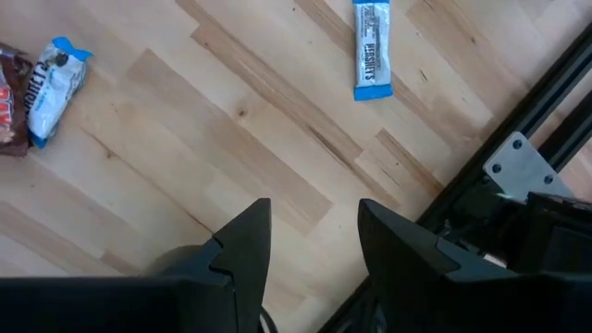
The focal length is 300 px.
The distance from the gripper fingertips to the dark brown PayDay bar near (15, 66) is what? Reply in plain English. -> roughly 25.6 centimeters
